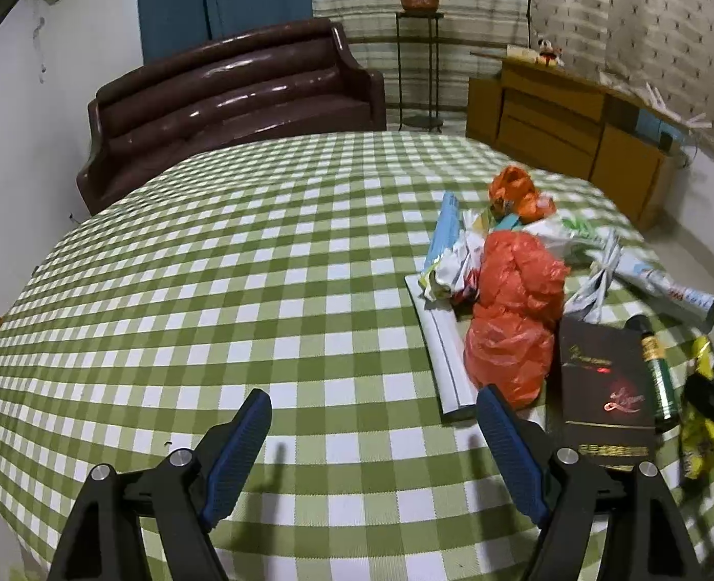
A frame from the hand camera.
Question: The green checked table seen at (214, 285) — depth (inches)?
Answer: Its depth is about 7.7in.

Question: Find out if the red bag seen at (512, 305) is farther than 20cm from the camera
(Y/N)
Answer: N

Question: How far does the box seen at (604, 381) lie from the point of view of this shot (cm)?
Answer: It's 8.4cm away.

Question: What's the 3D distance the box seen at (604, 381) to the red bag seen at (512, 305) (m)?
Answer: Close to 0.052m.

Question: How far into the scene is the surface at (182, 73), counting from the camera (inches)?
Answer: 54.3in from the camera.

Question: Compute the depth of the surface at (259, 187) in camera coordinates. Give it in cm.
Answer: Approximately 28.8cm.

